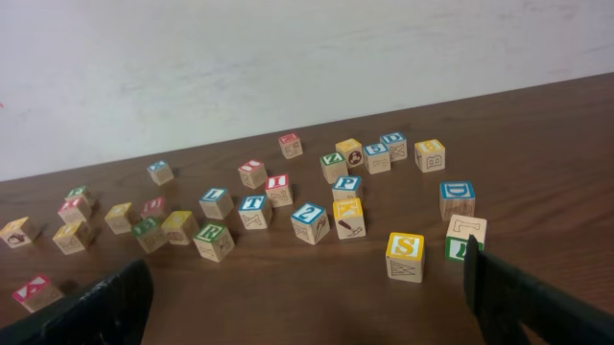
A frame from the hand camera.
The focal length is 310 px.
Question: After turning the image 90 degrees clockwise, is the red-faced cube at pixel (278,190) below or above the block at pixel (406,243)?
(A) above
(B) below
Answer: (A) above

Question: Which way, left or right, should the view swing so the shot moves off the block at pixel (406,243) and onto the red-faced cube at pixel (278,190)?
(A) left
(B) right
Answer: (A) left

